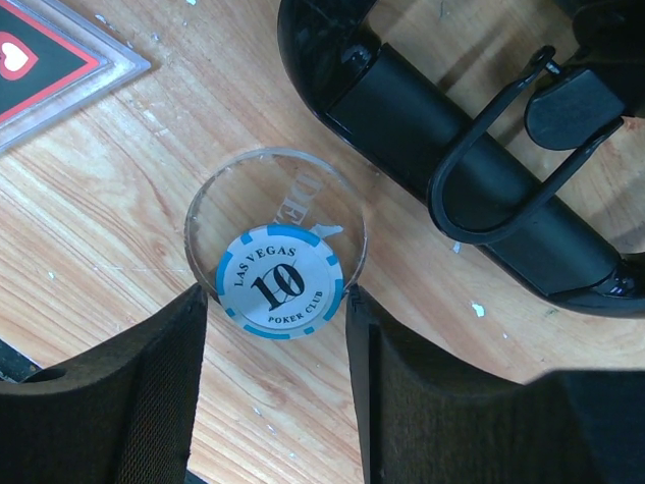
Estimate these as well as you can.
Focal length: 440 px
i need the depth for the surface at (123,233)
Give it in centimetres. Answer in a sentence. The surface at (123,233) lies at roughly 14.2 cm from the camera.
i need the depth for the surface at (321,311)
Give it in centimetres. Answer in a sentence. The surface at (321,311) lies at roughly 13.6 cm from the camera.
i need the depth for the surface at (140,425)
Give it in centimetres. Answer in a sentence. The surface at (140,425) lies at roughly 6.4 cm from the camera.
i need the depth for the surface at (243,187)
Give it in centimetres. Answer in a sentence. The surface at (243,187) lies at roughly 13.7 cm from the camera.
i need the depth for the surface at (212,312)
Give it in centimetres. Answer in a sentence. The surface at (212,312) lies at roughly 11.9 cm from the camera.
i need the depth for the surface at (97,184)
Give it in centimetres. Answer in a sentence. The surface at (97,184) lies at roughly 13.5 cm from the camera.
